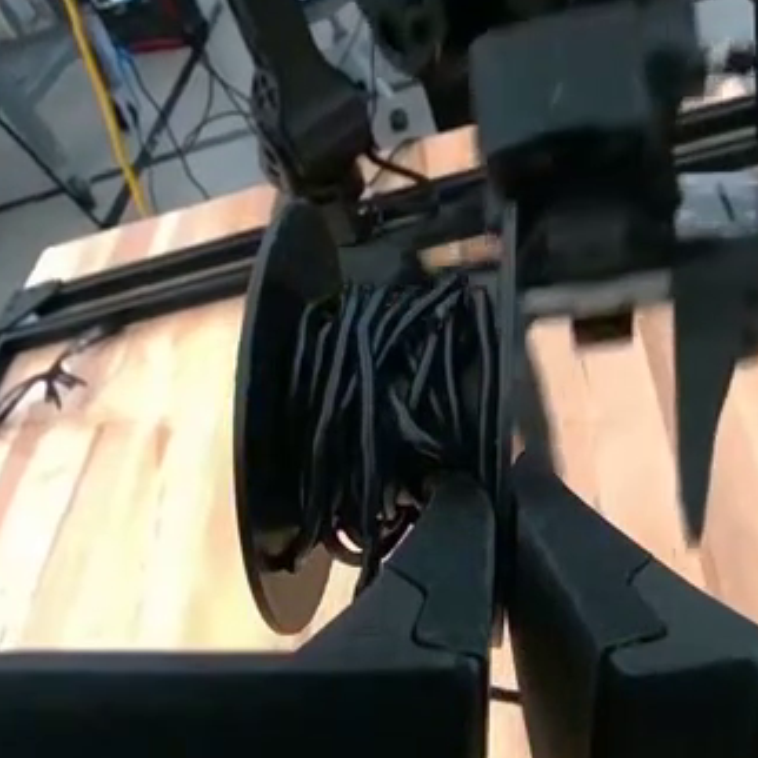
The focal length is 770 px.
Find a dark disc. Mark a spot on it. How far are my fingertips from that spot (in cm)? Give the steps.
Where the fingertips would meet: at (488, 510), depth ~ 11.0 cm
Dark disc: at (288, 566), depth ~ 12.4 cm
Forward = object depth - fingertip depth = 12.4 - 11.0 = 1.4 cm
Right of the fingertips ~ -3.1 cm
Down from the fingertips ~ 1.2 cm
Total distance = sqrt(forward**2 + right**2 + down**2) = sqrt(1.4**2 + (-3.1)**2 + 1.2**2) = 3.6 cm
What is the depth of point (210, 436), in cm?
58.4
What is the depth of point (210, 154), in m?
2.563
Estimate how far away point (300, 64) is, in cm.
54.3
